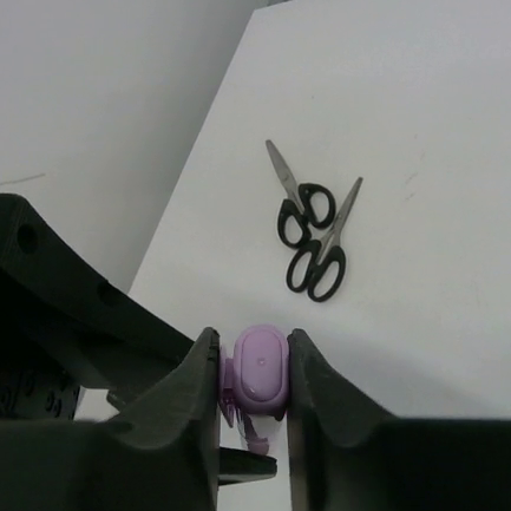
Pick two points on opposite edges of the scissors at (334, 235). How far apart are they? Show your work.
True span ≈ 10.8 cm
Opposite edges: (307, 290), (362, 180)
Span in pixels = √((362 − 307)² + (290 − 180)²) = 123 px
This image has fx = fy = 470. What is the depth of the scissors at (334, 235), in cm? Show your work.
Distance = focal length × true span ÷ span in pixels = 470 × 10.8 ÷ 123 = 41.3 cm
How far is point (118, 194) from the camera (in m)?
0.673
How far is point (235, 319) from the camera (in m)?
0.462
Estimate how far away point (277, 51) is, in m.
0.566
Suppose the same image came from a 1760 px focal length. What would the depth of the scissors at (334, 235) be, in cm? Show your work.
Distance = focal length × true span ÷ span in pixels = 1760 × 10.8 ÷ 123 = 154.5 cm
